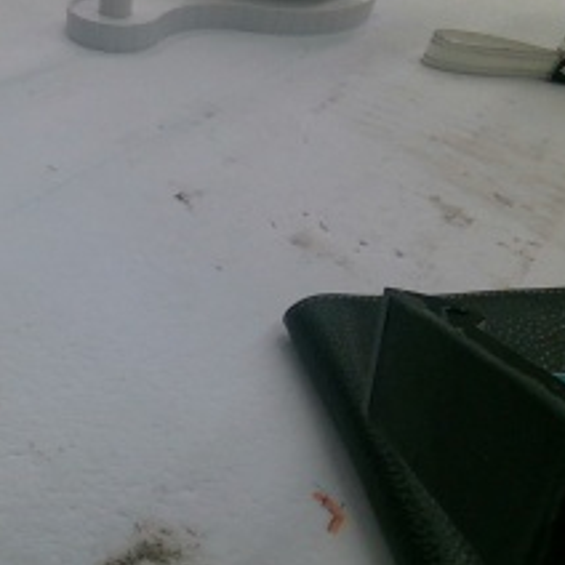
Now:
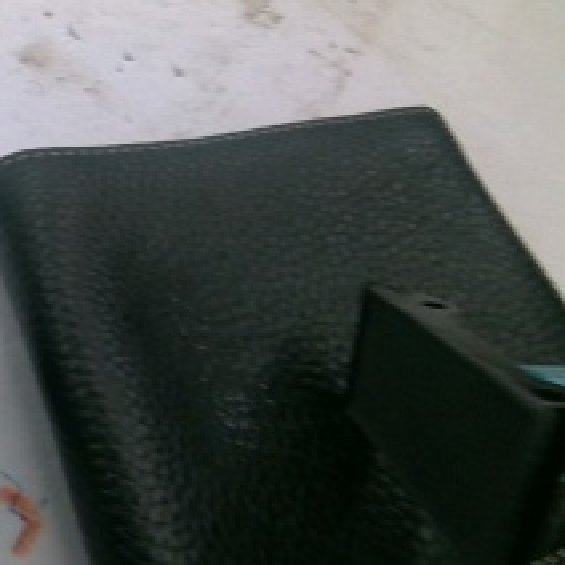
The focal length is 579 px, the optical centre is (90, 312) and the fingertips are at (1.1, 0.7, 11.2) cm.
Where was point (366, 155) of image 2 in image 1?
[558, 314]
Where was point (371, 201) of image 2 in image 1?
out of view
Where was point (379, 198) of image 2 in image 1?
out of view
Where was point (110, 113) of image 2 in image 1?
[355, 278]
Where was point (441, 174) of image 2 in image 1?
out of view
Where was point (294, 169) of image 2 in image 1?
[502, 318]
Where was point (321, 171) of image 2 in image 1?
[522, 322]
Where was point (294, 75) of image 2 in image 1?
[487, 259]
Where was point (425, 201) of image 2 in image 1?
out of view
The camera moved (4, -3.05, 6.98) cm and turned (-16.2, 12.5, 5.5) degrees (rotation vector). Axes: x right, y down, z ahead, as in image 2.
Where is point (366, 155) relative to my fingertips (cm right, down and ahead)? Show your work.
Match in image 1: (558, 314)
Lens distortion: small
With the camera's turn undone = (558, 314) rotated by (16.2, -12.5, -5.5) degrees = (384, 121)
Parallax in y = 121 - 155 = -34 px
Pixels from centre = 121 - 312 = -191 px
Depth = (focal length × move down - pixels from centre × move ahead) / parallax = (579 × (-3.05) - (-191) × 6.98) / (-34) = (-1765.95 - (-1333.18)) / (-34) = -432.77 / (-34) = 12.7 cm
Right of the camera = (x - centre x) × depth / focal length = (366 - 90) × 12.7 / 579 = 6.1 cm
Down from the camera = (y - centre y) × depth / focal length = (155 - 312) × 12.7 / 579 = -3.4 cm
Offset = (right, down, depth) - fingertips = (6.1, -3.4, 12.7) - (1.1, 0.7, 11.2) = (5.0, -4.1, 1.5) cm
Between the fingers? no
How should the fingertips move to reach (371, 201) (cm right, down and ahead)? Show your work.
Match in image 1: out of view, so can't triangulate
Estimated depth ≈ 12.4 cm
Right of the camera = (x - centre x) × depth / focal length = (371 - 90) × 12.4 / 579 = 6.0 cm
Down from the camera = (y - centre y) × depth / focal length = (201 - 312) × 12.4 / 579 = -2.4 cm
Offset = (right, down, depth) - fingertips = (6.0, -2.4, 12.4) - (1.1, 0.7, 11.2) = (4.9, -3.1, 1.2) cm
Between the fingers? no
